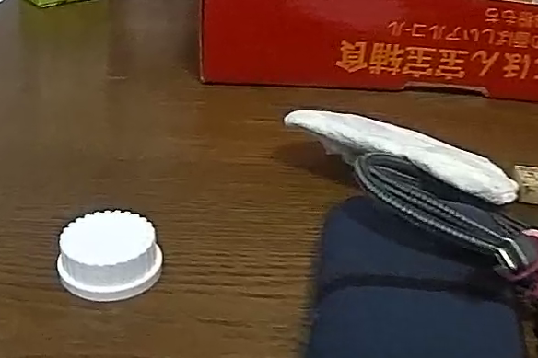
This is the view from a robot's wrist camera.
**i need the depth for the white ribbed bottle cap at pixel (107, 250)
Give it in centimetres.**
That's 25.0 centimetres.

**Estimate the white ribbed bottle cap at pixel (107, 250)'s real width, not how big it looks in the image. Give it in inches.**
I'd say 1.6 inches.

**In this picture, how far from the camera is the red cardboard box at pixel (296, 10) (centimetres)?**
The camera is 40.9 centimetres from the red cardboard box at pixel (296, 10).

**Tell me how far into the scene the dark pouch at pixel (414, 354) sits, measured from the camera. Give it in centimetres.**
It's about 19.9 centimetres away.

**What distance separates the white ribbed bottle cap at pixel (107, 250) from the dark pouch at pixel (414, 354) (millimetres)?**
That's roughly 120 millimetres.

